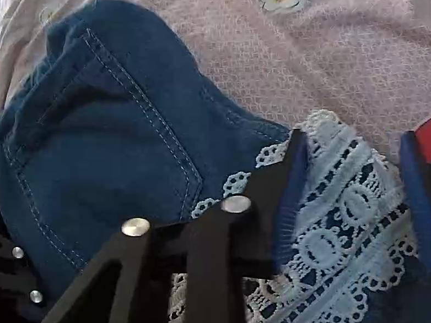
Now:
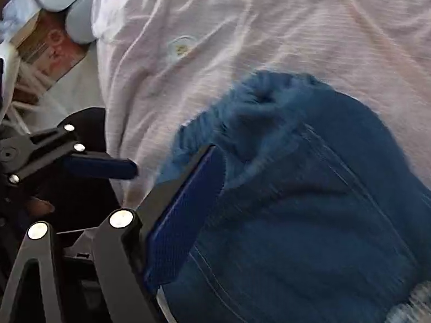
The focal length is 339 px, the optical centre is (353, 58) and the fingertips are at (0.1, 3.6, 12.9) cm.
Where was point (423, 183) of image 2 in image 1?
[223, 94]
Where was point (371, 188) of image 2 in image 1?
[149, 92]
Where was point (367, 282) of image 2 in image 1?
[152, 200]
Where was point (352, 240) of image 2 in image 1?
[136, 151]
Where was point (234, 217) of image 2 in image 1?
[42, 133]
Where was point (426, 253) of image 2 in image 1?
[210, 165]
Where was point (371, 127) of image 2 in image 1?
[153, 31]
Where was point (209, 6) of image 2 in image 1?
out of view
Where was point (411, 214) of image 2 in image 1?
[193, 121]
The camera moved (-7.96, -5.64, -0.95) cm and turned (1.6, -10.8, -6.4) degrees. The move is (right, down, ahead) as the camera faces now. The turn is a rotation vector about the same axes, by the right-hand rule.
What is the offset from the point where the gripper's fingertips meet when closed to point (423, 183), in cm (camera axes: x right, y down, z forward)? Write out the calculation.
Match in image 1: (223, 94)
Lens distortion: too large to triangulate
Depth by eye ≈ 19.1 cm
Right of the camera ≈ 4.2 cm
Down from the camera ≈ 7.6 cm
Offset = (right, down, depth) - fingertips = (4.2, 7.6, 19.1) - (0.1, 3.6, 12.9) = (4.1, 4.0, 6.2) cm
Would closing now pinch that exact spot? no
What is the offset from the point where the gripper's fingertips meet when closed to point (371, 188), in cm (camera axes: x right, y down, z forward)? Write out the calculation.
Match in image 1: (149, 92)
Lens distortion: too large to triangulate
Depth by eye ≈ 16.3 cm
Right of the camera ≈ 0.9 cm
Down from the camera ≈ 6.6 cm
Offset = (right, down, depth) - fingertips = (0.9, 6.6, 16.3) - (0.1, 3.6, 12.9) = (0.8, 3.0, 3.4) cm
Would closing now pinch that exact spot? no
